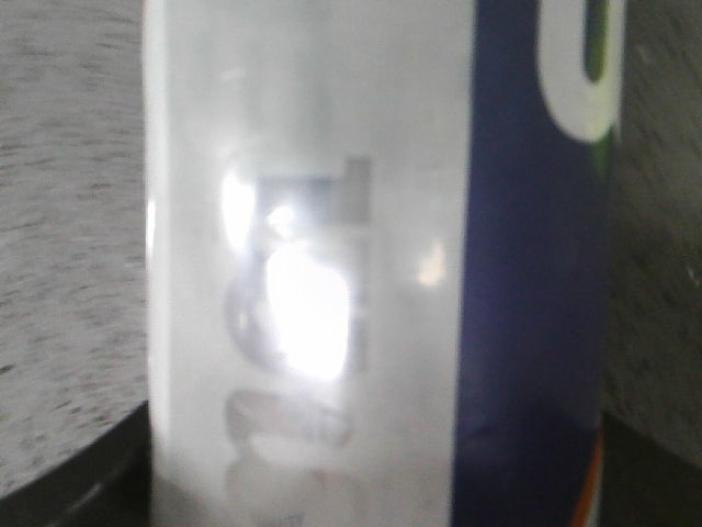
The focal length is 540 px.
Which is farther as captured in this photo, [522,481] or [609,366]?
[609,366]

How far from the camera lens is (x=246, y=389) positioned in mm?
71

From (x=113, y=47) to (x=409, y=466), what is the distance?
180 millimetres

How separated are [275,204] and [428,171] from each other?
0.019 m

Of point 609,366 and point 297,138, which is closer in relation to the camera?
point 297,138

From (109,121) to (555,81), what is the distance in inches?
6.69

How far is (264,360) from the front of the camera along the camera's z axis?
2.81 inches

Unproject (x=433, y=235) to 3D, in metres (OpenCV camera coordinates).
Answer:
(0.010, -0.002, 0.065)

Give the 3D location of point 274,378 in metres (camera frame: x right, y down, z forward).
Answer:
(-0.009, 0.017, 0.071)

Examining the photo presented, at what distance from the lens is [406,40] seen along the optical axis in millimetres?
64

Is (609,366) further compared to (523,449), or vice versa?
(609,366)

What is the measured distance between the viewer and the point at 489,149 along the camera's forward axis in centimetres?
6.3

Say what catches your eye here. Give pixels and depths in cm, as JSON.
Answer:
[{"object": "can", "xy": [330, 276], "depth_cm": 6.6}]

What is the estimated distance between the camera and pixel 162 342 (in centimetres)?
7.2

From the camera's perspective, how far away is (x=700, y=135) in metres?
0.162

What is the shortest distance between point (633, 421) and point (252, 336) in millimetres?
146

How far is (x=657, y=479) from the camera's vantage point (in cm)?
7.2

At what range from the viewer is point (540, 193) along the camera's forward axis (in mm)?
66
